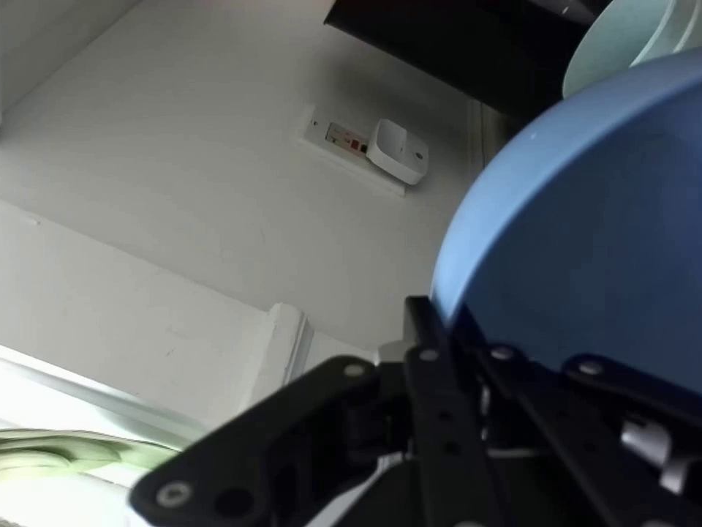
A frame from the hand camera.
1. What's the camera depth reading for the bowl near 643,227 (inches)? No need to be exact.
7
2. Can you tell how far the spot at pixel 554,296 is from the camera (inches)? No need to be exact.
7
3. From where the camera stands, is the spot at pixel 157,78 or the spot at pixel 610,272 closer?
spot at pixel 610,272
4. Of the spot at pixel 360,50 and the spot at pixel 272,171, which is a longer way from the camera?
spot at pixel 360,50
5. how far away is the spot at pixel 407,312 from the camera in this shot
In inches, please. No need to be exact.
6
